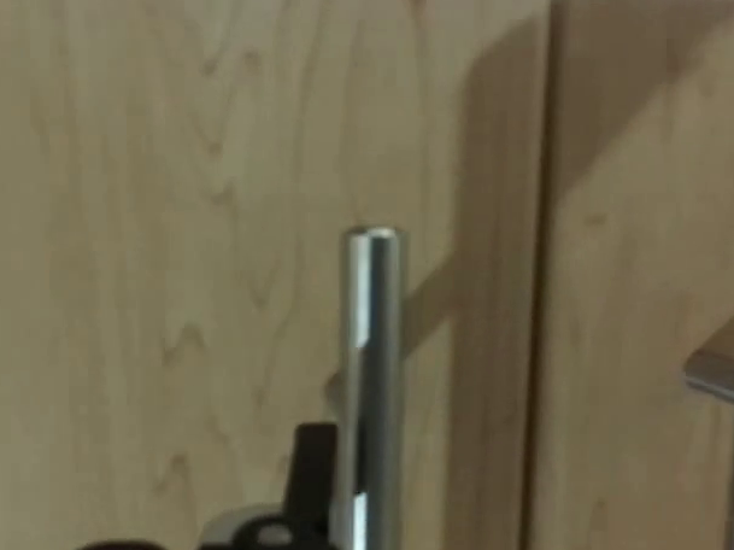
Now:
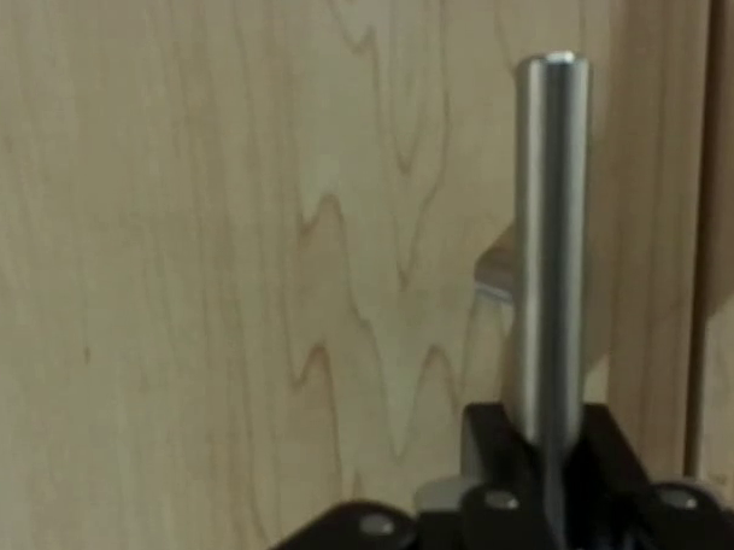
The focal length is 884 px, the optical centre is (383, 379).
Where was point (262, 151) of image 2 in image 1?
[129, 287]
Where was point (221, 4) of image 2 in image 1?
[91, 162]
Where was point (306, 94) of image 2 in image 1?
[170, 239]
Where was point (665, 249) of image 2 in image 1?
[499, 369]
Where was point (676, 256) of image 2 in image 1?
[509, 375]
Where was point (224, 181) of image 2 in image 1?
[95, 313]
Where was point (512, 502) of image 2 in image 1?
on the gripper
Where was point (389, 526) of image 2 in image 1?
on the gripper
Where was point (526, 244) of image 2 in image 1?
[347, 388]
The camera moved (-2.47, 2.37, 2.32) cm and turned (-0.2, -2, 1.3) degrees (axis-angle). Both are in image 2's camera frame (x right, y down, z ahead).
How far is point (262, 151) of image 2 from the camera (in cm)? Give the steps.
In image 1: (129, 287)
Lens distortion: small
Corrected for the turn = (129, 287) rotated by (0.2, 2, -1.3) degrees = (160, 290)
Shift in y = 290 − 151 = 139 px
Pixels from centre = 290 − 379 = -89 px
Depth = (focal length × move down − pixels from centre × move ahead) / shift = (884 × 2.37 − (-89) × 2.32) / 139 = (2095.08 − (-206.48)) / 139 = 2301.56 / 139 = 16.6 cm
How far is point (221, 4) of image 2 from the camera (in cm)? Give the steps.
In image 1: (91, 162)
Lens distortion: small
Corrected for the turn = (91, 162) rotated by (0.2, 2, -1.3) degrees = (120, 167)
Shift in y = 167 − 4 = 163 px
Pixels from centre = 167 − 379 = -212 px
Depth = (focal length × move down − pixels from centre × move ahead) / shift = (884 × 2.37 − (-212) × 2.32) / 163 = (2095.08 − (-491.84)) / 163 = 2586.92 / 163 = 15.9 cm
